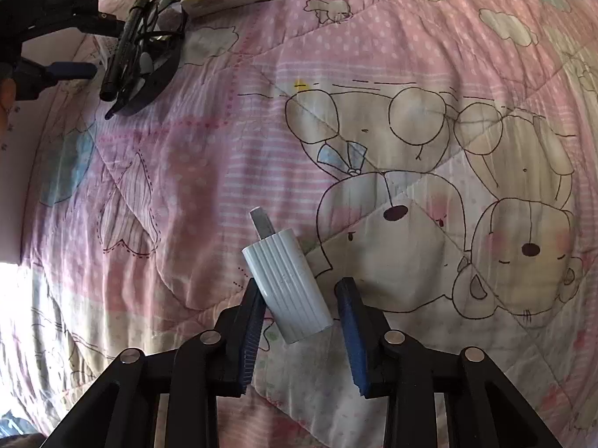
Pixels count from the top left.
Width of the white charger at (286, 287) please. I need it in cm. Answer in JSON.
Answer:
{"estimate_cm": 2.2}
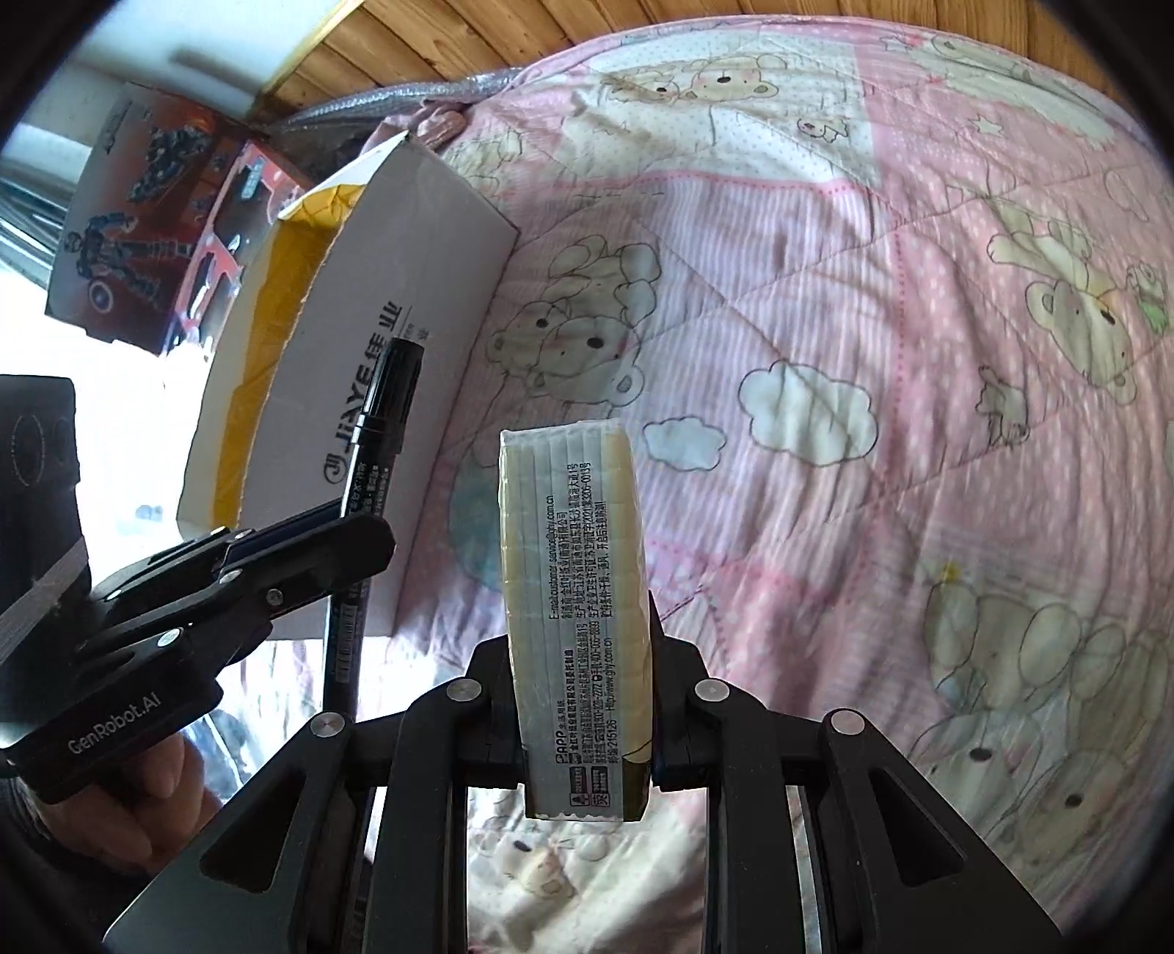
Width of the tissue pack at (577, 587) please. I need it in cm. Answer in JSON.
Answer:
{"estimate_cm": 2.5}
